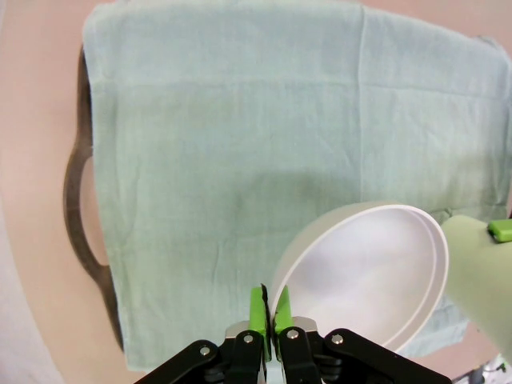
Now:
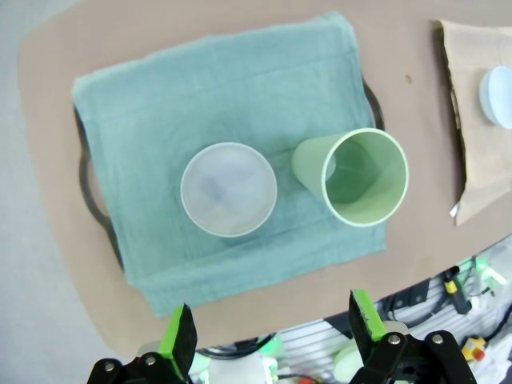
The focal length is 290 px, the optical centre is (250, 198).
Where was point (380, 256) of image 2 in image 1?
[453, 348]
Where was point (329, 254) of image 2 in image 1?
[417, 350]
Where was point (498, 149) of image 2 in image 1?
out of view
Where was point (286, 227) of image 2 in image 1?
hidden
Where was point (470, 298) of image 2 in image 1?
[485, 376]
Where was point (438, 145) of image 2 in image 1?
out of view
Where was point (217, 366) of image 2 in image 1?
out of view
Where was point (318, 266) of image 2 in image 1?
hidden
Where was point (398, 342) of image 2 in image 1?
on the gripper
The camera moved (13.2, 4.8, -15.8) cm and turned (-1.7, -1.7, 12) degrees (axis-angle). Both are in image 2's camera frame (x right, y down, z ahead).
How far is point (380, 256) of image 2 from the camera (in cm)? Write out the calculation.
In image 1: (453, 348)
Lens distortion: too large to triangulate
Depth by eye ≈ 48.2 cm
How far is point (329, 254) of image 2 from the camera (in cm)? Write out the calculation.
In image 1: (417, 350)
Lens distortion: too large to triangulate
Depth by eye ≈ 45.1 cm
